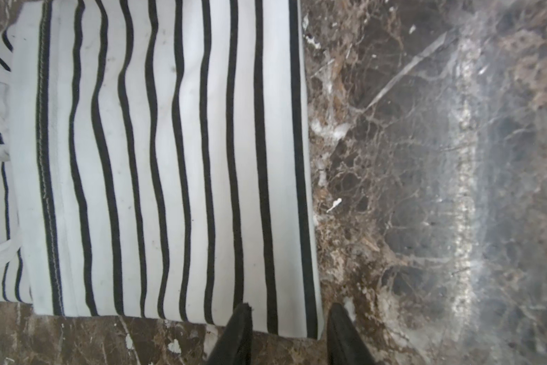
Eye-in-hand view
Sideways move to line up with the striped cloth @ (158, 129), please. I need it in millimeters.
=> left by 80 mm
Along the gripper's axis, how far is the striped cloth @ (158, 129) ahead of the jaws? I need it in millimeters.
=> roughly 79 mm
I'm the arm. In my wrist camera, how far is the striped cloth @ (158, 129) above or below where I'm pointing? I need it in millimeters.
=> up by 50 mm
